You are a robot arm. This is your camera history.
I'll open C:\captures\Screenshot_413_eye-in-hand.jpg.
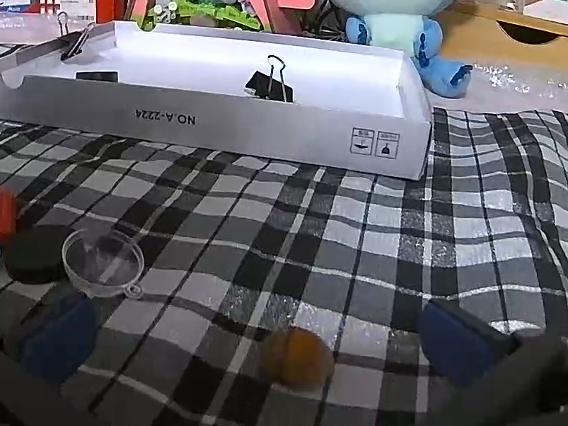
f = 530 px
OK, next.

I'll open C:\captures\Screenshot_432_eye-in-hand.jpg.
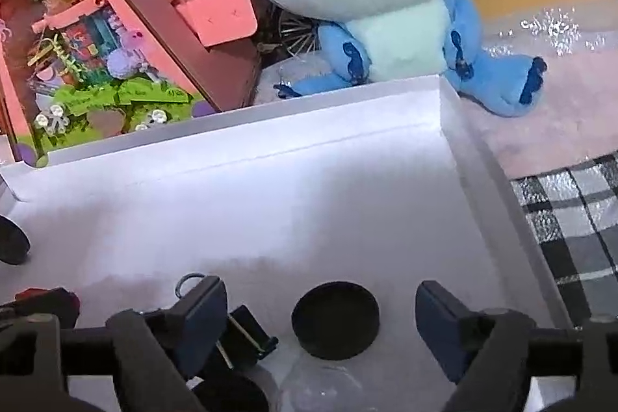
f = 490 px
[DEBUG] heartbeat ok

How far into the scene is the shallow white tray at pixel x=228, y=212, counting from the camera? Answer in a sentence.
The distance from the camera to the shallow white tray at pixel x=228, y=212 is 24.4cm.
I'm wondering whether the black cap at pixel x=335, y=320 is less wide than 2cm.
no
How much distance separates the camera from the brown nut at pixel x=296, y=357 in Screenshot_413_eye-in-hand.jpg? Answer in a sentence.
Judging by eye, the brown nut at pixel x=296, y=357 in Screenshot_413_eye-in-hand.jpg is 15.4cm from the camera.
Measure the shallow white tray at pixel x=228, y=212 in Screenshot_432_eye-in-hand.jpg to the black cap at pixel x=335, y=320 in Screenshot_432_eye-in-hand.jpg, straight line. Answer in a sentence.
As the crow flies, the shallow white tray at pixel x=228, y=212 in Screenshot_432_eye-in-hand.jpg to the black cap at pixel x=335, y=320 in Screenshot_432_eye-in-hand.jpg is 9.1cm.
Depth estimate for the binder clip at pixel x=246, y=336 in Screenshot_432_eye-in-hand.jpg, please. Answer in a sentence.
The distance from the camera to the binder clip at pixel x=246, y=336 in Screenshot_432_eye-in-hand.jpg comes out to 17.1cm.
